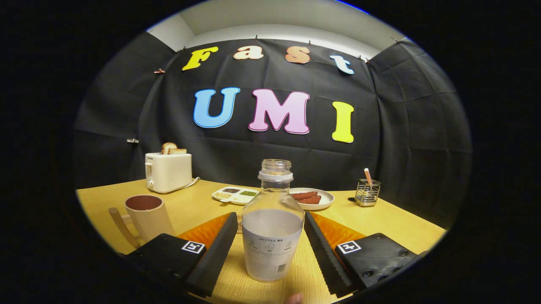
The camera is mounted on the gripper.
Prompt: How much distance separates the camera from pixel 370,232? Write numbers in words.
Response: Twenty-two centimetres

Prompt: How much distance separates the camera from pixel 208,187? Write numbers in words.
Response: Fifty-three centimetres

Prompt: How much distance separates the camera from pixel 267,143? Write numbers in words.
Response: Seventy-four centimetres

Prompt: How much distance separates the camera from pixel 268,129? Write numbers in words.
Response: Seventy-four centimetres

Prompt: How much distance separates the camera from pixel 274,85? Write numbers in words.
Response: Seventy-four centimetres

